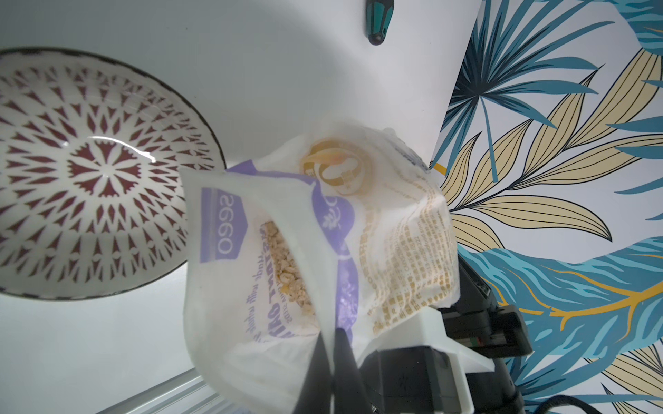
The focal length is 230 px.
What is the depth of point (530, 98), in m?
0.49
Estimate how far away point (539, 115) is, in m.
0.48
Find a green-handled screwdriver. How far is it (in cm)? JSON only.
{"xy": [375, 21], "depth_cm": 26.6}
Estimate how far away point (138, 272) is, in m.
0.14
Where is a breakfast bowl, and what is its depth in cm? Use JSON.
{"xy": [89, 172], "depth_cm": 14.1}
